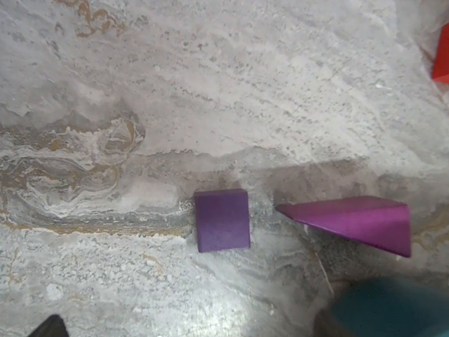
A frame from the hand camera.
[request] Relative to the gripper's current aim, how far over and up or down is the purple wedge near 359,221 (cm)? No need to be exact. Answer in a sentence.
[reply] Centering the claw on the purple wedge near 359,221 means moving it 8 centimetres to the right and 1 centimetre up.
[request] Would you need to slide right to line up with the purple cube near 223,219? Yes or no?
[reply] Yes.
[request] Quick check: fingertips to the purple cube near 223,219, along the approach axis, how far (cm)? No need to be exact. Answer in a sentence.
[reply] To be level with the purple cube near 223,219, the gripper must still advance 6 centimetres.
[request] Along the direction of approach, how far does the purple wedge near 359,221 lie ahead of the tips (cm)? No need to be exact. Answer in a sentence.
[reply] The approach depth from the fingertips to the purple wedge near 359,221 is about 4 centimetres.
